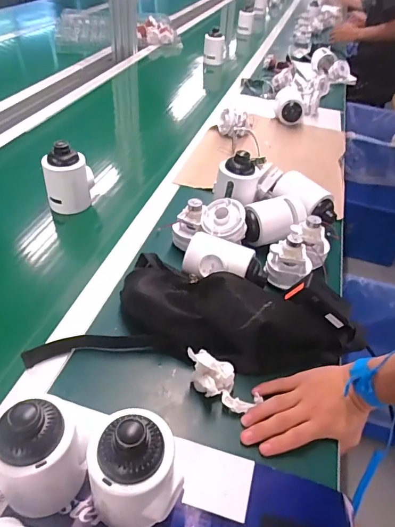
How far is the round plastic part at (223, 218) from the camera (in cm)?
67.2
